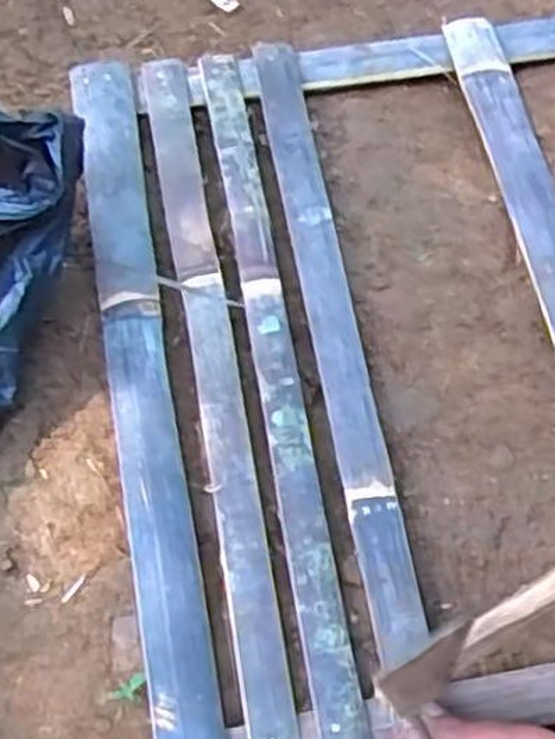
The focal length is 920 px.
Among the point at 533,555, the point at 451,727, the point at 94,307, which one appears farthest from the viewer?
the point at 94,307

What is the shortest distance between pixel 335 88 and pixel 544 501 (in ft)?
1.059

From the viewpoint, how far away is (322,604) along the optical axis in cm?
46.7

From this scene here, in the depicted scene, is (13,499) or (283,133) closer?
(13,499)

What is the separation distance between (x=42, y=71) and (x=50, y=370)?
23.6 cm

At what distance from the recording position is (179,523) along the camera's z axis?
48.9 cm

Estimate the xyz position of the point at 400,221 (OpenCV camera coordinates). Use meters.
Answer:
(0.080, -0.094, 0.604)

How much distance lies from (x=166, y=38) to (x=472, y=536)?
1.382ft

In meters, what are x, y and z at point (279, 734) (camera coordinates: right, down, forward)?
(0.001, 0.179, 0.437)

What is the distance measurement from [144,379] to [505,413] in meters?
0.211

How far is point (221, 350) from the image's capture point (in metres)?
0.531

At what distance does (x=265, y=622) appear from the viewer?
1.518ft

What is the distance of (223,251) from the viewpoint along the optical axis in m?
0.598

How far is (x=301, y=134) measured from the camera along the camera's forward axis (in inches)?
24.21

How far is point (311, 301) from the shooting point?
0.553m

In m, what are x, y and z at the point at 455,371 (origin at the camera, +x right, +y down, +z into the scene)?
(0.107, 0.003, 0.551)

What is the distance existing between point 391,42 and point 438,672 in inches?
17.45

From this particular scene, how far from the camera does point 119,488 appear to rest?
0.518 meters

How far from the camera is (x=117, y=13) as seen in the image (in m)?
0.704

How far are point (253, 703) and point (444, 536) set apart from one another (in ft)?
0.460

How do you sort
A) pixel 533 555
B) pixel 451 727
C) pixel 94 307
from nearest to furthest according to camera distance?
pixel 451 727
pixel 533 555
pixel 94 307

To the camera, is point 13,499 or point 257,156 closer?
point 13,499
